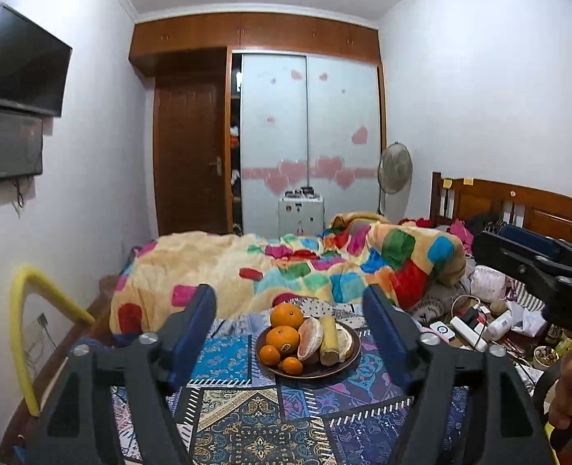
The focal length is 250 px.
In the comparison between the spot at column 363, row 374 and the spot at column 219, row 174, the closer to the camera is the spot at column 363, row 374.
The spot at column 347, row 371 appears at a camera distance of 0.38 meters.
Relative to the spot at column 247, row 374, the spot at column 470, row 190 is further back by 0.90 meters.
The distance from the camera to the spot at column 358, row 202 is 2.41 meters.
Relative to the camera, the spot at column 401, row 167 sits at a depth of 1.85 meters.
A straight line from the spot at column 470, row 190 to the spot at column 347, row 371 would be 1.50 meters long.
